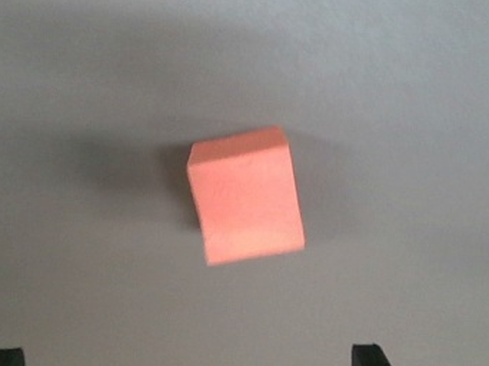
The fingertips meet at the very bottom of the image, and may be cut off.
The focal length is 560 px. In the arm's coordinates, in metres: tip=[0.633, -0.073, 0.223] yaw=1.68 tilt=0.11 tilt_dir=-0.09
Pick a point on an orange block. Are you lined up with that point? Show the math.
Orange block: at (240, 175)
Where the gripper would land: (211, 196)
Error right in the picture ≈ 0.017 m
Error up in the picture ≈ 0.012 m
Picture right, in the arm's axes = (cos(yaw), sin(yaw)) = (cos(1.68), sin(1.68)) = (-0.109, 0.994)
Picture up, in the arm's axes = (-sin(yaw), cos(yaw)) = (-0.994, -0.109)
Move = error right * picture right + error up * picture up = 0.017 * (-0.109, 0.994) + 0.012 * (-0.994, -0.109) = (-0.014, 0.016) m
New position = tip + move = (0.633, -0.073) + (-0.014, 0.016) = (0.619, -0.057) m
Distance to move = sqrt((-0.014)^2 + 0.016^2) = 0.021 m
Lined up (within 0.02 m)? 0.021 >= 0.02, so no
